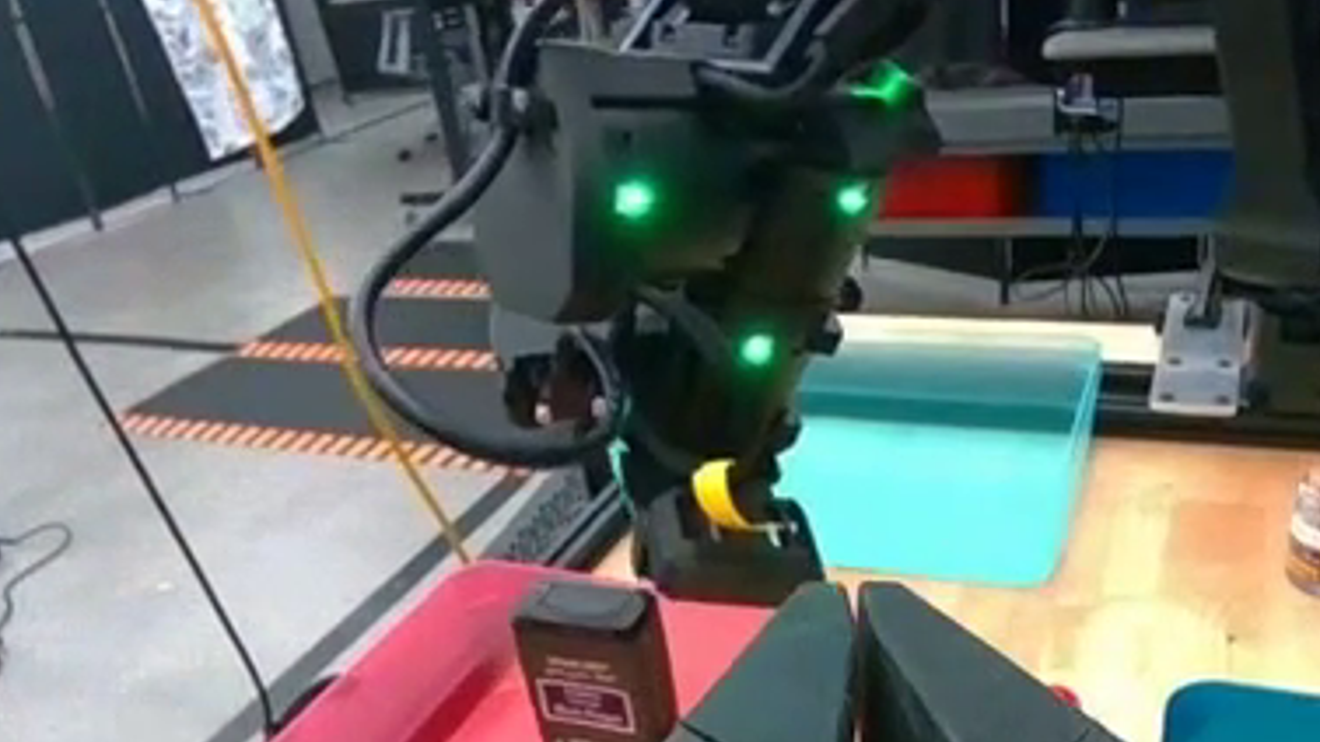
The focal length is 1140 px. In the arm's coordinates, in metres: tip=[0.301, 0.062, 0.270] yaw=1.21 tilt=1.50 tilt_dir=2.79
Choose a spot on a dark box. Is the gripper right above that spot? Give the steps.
Dark box: pixel (586, 628)
Where the gripper would land: below the picture
Offset right in the picture ≈ -0.096 m
Offset up in the picture ≈ 0.298 m
Picture right, in the arm's axes = (cos(yaw), sin(yaw)) = (cos(1.21), sin(1.21)) = (0.353, 0.936)
Picture up, in the arm's axes = (-sin(yaw), cos(yaw)) = (-0.936, 0.353)
Move = offset right × picture right + offset up × picture up = -0.096 × (0.353, 0.936) + 0.298 × (-0.936, 0.353) = (-0.313, 0.015) m
Goal = tip + move = (0.301, 0.062) + (-0.313, 0.015) = (-0.012, 0.077) m
Length of the move = √((-0.313)² + 0.015²) = 0.313 m
Lined up (within 0.02 m)? 0.313 ≥ 0.02, so no
